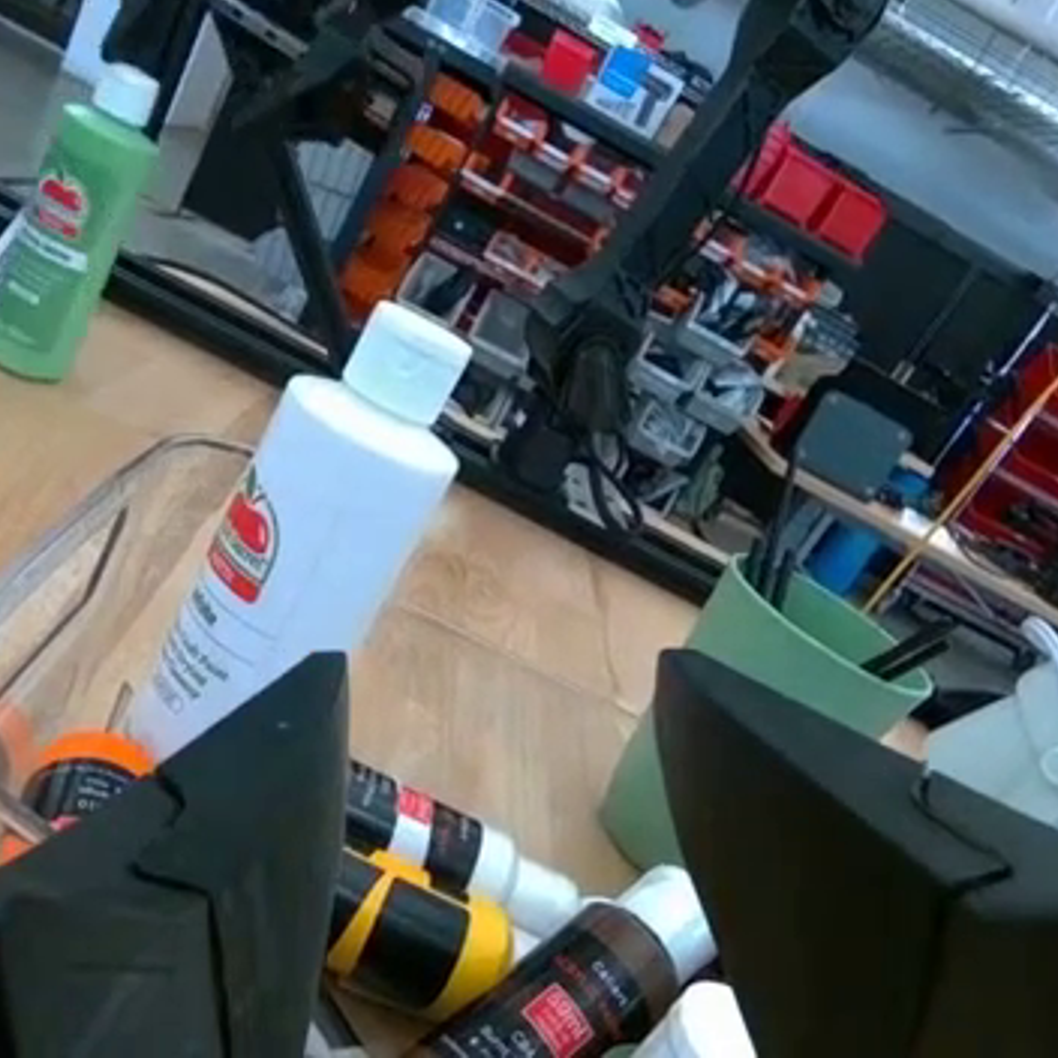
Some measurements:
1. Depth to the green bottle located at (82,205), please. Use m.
0.474
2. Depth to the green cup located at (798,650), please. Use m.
0.343
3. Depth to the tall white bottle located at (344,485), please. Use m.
0.248
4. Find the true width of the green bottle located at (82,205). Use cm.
4.6
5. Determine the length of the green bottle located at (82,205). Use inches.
6.3
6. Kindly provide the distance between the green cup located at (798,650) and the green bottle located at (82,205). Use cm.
37.9
